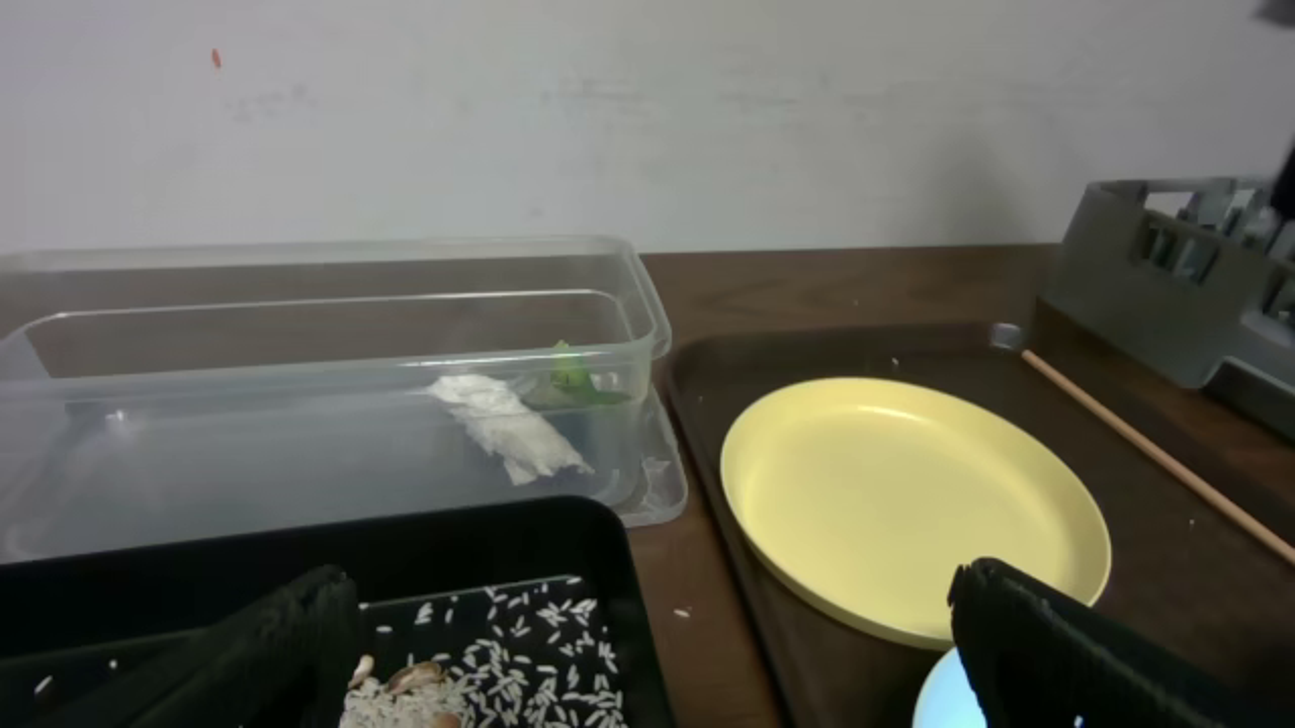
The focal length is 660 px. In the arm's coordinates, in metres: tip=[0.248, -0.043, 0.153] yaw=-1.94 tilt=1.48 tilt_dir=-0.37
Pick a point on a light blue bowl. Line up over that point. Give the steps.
Light blue bowl: at (945, 698)
Where the gripper would land: below the picture
Gap right in the picture ≈ 0.104 m
Gap up in the picture ≈ 0.059 m
Picture right, in the arm's axes = (cos(yaw), sin(yaw)) = (cos(-1.94), sin(-1.94)) = (-0.361, -0.933)
Picture up, in the arm's axes = (-sin(yaw), cos(yaw)) = (0.933, -0.361)
Move = gap right × picture right + gap up × picture up = 0.104 × (-0.361, -0.933) + 0.059 × (0.933, -0.361) = (0.018, -0.118) m
Target = tip + move = (0.248, -0.043) + (0.018, -0.118) = (0.266, -0.161) m
Length of the move = √(0.018² + (-0.118)²) = 0.119 m
Already lined up (within 0.02 m)? 0.119 ≥ 0.02, so no
